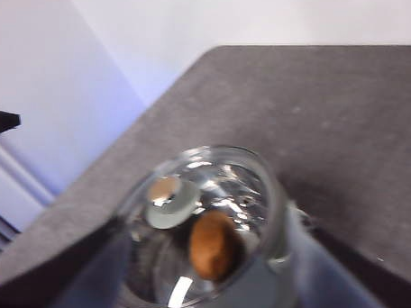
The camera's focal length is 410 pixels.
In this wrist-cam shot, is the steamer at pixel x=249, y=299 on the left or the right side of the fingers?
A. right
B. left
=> A.
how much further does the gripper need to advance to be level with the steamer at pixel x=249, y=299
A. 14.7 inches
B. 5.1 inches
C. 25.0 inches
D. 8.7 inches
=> D.
